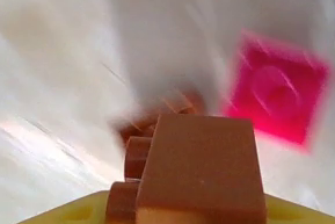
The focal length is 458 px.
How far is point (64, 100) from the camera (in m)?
0.200
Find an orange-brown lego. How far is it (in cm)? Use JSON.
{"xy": [198, 208], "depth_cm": 6.3}
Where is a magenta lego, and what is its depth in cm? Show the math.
Position in the image: (277, 89)
Opposite edges: (233, 76), (319, 105)
Size in the image = √((319 − 233)² + (105 − 76)²) = 91 px
True size ≈ 3.0 cm
Depth = focal length × true size ÷ size in the image = 458 × 3.0 ÷ 91 = 15.1 cm
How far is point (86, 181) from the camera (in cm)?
19.9
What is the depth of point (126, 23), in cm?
19.2
